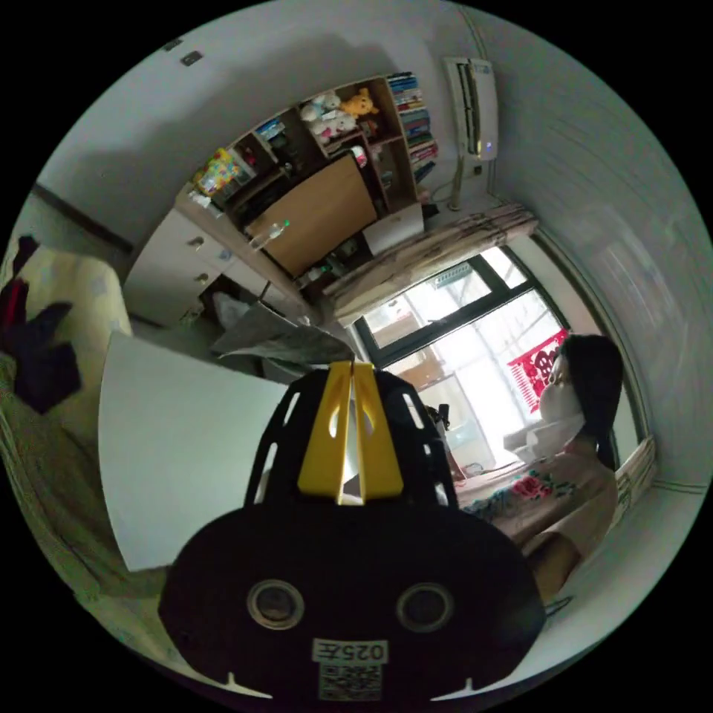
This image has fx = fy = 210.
Does the surface at [206, 398] or the surface at [410, 209] sit farther from the camera?
The surface at [410, 209]
Distance to the surface at [509, 267] exceeds distance to the surface at [216, 513] by how much?
1.67 m
From the camera's point of view, is the surface at [486, 191] or the surface at [332, 201] farther away?
The surface at [486, 191]
What depth would a depth sensor at the camera report for the surface at [316, 319]?
1.95 m
